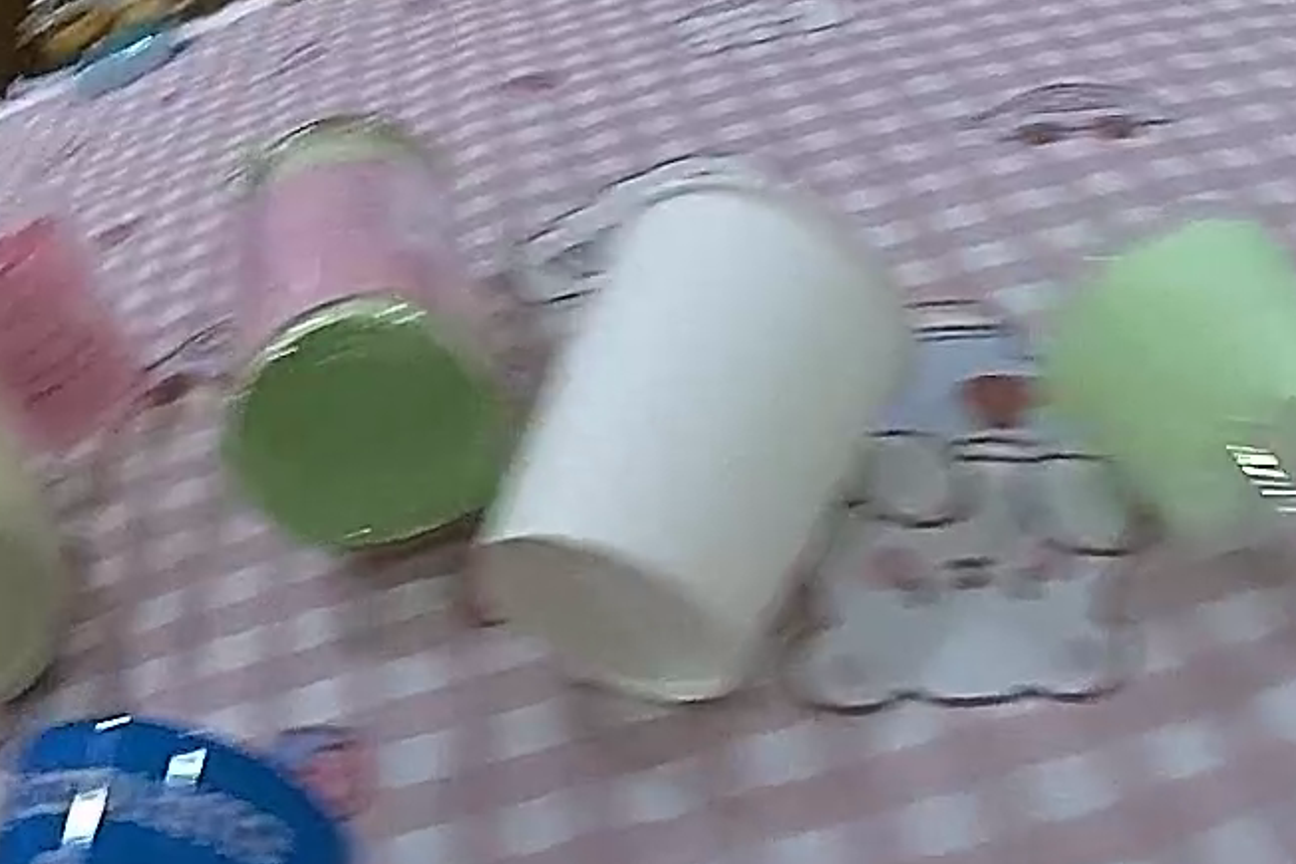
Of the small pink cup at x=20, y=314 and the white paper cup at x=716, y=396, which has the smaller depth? That would be the white paper cup.
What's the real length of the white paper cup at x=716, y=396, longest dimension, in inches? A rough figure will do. Around 4 inches long.
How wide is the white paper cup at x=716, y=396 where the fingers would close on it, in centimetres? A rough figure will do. I'd say 6 centimetres.
